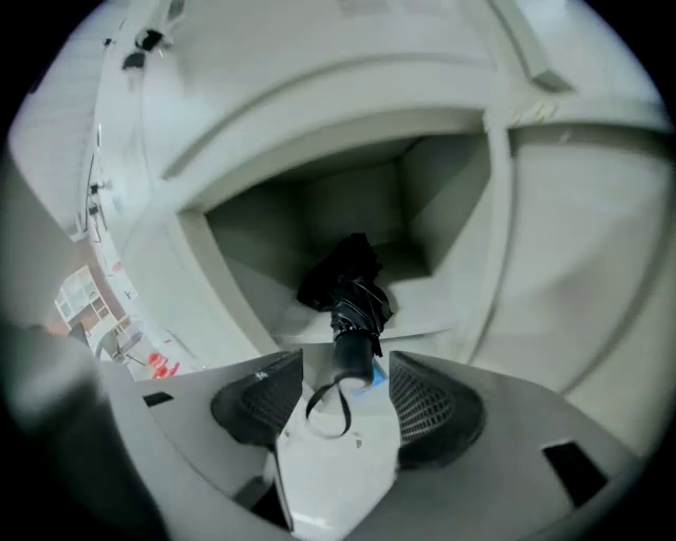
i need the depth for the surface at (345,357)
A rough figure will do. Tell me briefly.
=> About 14 cm from the camera.
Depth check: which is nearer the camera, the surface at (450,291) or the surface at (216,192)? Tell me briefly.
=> The surface at (216,192), it seems.
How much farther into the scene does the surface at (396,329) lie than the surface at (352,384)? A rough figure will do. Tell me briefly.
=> 8 cm.
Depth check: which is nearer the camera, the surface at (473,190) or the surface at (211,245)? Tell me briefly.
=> the surface at (473,190)
